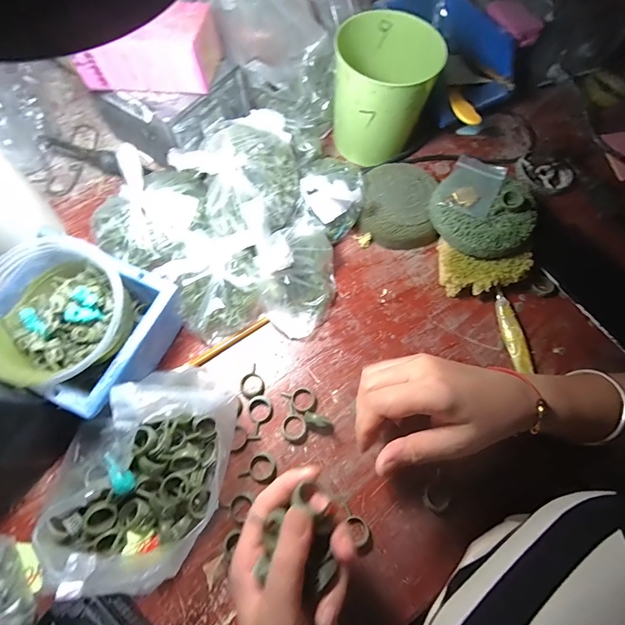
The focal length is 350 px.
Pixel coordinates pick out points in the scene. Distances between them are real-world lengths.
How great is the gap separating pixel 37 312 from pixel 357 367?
0.289 m

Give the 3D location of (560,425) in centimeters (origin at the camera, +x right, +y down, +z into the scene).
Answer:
(19.0, 8.6, 26.7)

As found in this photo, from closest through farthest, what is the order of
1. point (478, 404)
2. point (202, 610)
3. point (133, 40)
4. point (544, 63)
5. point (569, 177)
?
point (478, 404)
point (202, 610)
point (133, 40)
point (569, 177)
point (544, 63)

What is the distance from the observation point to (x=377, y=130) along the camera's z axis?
39.7cm

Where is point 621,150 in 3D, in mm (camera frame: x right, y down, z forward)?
(441, -231, 499)

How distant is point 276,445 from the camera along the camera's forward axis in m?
0.333

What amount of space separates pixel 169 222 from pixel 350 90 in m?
0.237

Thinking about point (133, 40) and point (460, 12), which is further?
point (460, 12)

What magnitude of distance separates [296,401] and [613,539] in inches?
9.57

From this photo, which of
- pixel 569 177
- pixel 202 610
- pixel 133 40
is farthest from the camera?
pixel 569 177

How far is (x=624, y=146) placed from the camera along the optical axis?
49.2cm

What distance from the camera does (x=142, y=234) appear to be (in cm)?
35.4

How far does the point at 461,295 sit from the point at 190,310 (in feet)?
0.970

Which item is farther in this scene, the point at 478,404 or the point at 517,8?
the point at 517,8

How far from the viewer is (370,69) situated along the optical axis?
41.6 cm

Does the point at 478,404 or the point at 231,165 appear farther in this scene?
the point at 231,165

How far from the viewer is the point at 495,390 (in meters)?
0.255

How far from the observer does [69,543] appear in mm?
274

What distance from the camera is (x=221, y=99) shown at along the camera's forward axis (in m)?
0.392

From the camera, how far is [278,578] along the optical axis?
0.661ft

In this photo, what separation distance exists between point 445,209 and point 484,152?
0.182 meters

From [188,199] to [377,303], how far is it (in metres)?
0.234

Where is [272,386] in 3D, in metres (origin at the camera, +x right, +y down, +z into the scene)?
(-0.041, 0.075, 0.353)
